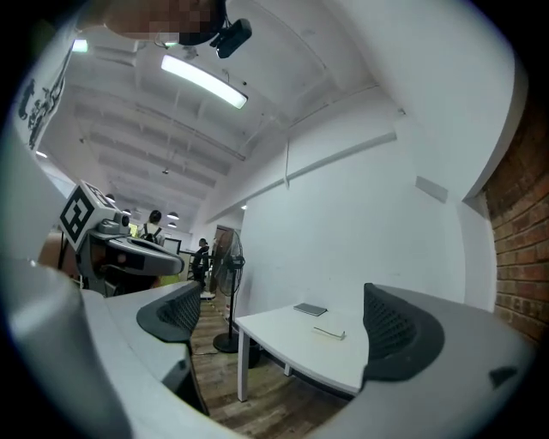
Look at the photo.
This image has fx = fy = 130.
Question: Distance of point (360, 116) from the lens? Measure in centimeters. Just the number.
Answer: 106.9

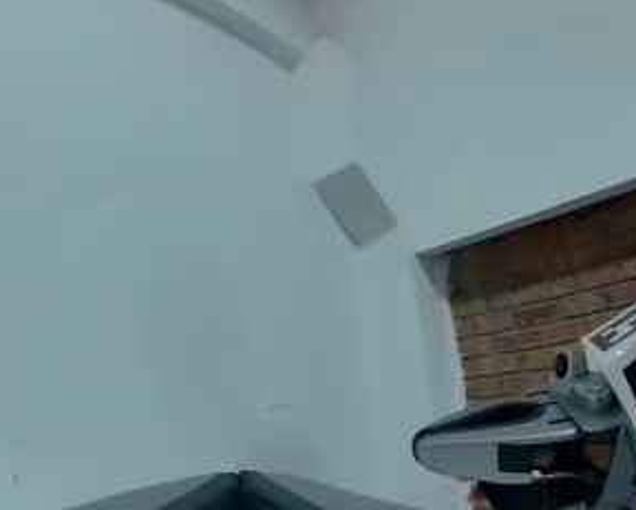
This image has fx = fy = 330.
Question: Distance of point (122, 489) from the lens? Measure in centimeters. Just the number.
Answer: 35.0

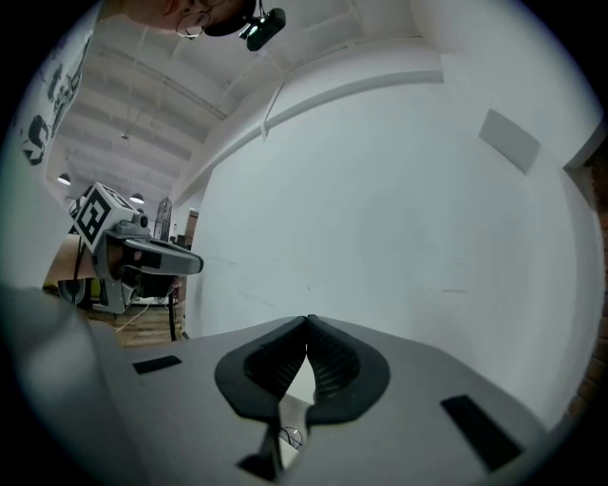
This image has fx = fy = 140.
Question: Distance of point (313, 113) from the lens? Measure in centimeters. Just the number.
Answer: 78.0

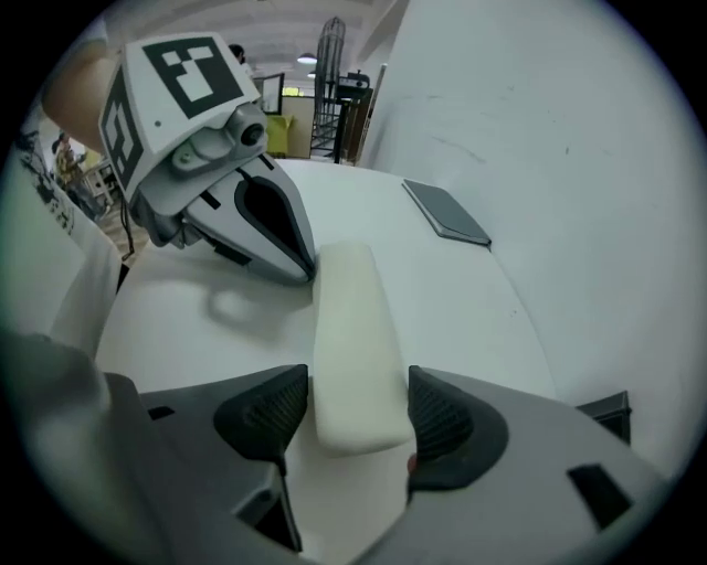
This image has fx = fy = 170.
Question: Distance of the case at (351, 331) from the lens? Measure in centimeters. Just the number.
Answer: 11.2

